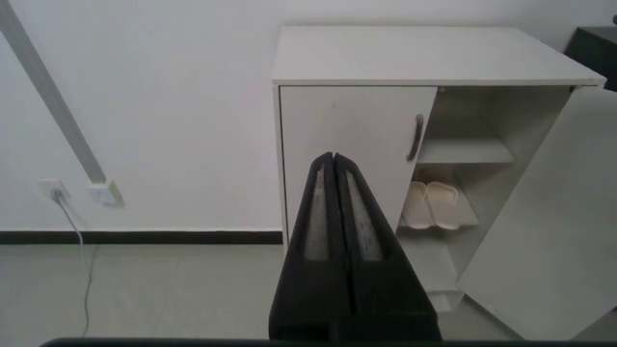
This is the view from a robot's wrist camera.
### Now determine: the surface at (x=387, y=86) or the surface at (x=500, y=23), which is farther from the camera? Use a full sentence.
Depth comparison of the surface at (x=387, y=86) and the surface at (x=500, y=23): the farther is the surface at (x=500, y=23).

### Taking 50 cm as the threshold, is the surface at (x=507, y=152) beyond it from the camera? Return a boolean.
True

### The surface at (x=403, y=26) closer than the surface at (x=85, y=216)? Return a boolean.
True

### Between the surface at (x=507, y=152) and the surface at (x=500, y=23), what's the distance? Use a full sentence.
distance from the surface at (x=507, y=152) to the surface at (x=500, y=23) is roughly 26.7 cm

### Of the two, the surface at (x=260, y=268) and the surface at (x=481, y=240), which one is farther back? Use a full sentence.
For the surface at (x=260, y=268) versus the surface at (x=481, y=240), the deeper object is the surface at (x=260, y=268).

### How far is the surface at (x=403, y=26) away from the surface at (x=85, y=216)? Use a full sentence.
Taking depth into account, the surface at (x=403, y=26) and the surface at (x=85, y=216) are 103.9 cm apart.

